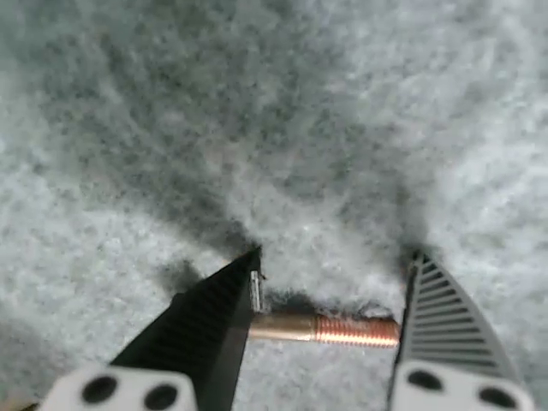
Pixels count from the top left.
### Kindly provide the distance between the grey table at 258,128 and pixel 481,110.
~5.1 cm.

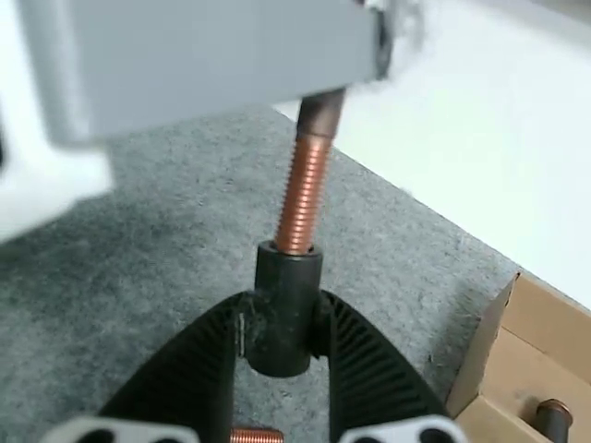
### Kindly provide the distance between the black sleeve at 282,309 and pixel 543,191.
~38.7 cm.

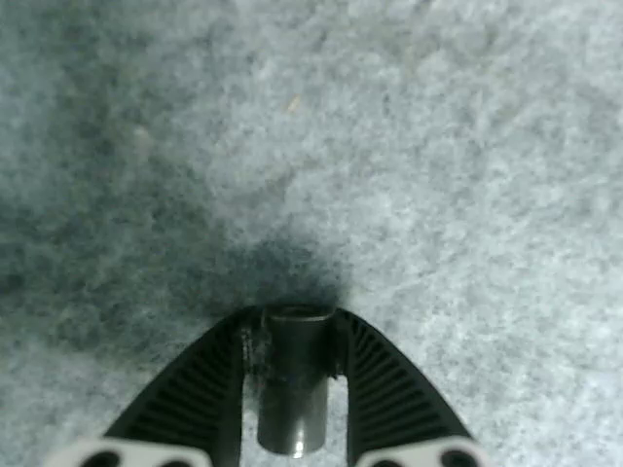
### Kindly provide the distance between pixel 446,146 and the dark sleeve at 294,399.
~6.9 cm.

